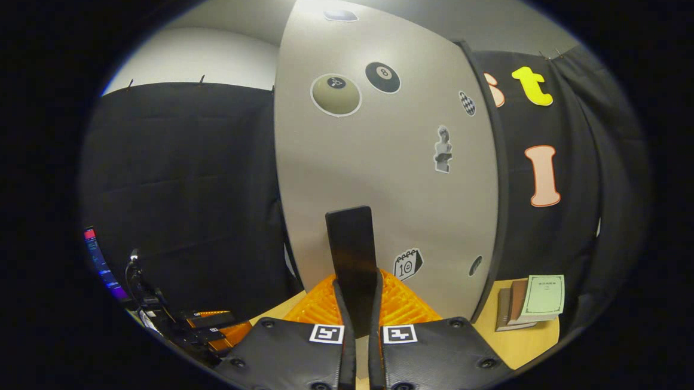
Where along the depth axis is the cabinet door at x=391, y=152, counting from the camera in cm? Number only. 16.3
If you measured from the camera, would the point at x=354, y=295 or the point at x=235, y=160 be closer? point at x=354, y=295
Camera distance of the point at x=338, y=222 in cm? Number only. 12.2
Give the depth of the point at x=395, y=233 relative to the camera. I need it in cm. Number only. 16.6
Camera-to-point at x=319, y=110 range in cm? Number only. 13.5
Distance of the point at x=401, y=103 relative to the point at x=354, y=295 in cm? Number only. 19.9
